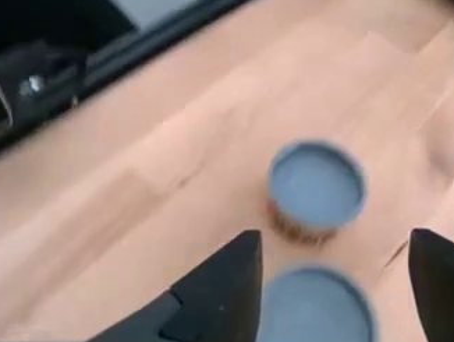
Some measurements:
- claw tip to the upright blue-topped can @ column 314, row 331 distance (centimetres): 12.4
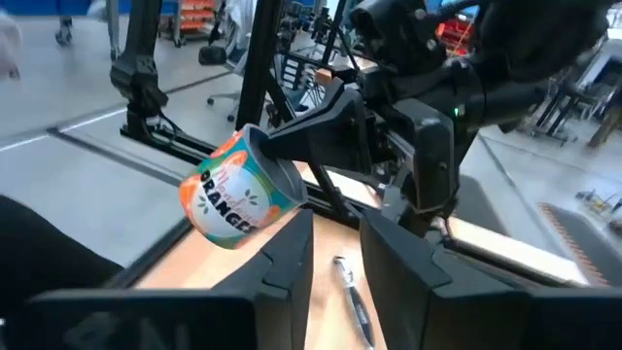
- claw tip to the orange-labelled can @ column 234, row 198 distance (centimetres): 9.5
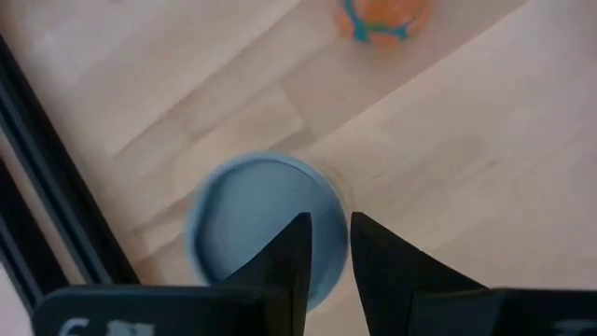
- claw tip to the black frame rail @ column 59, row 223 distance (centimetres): 20.0
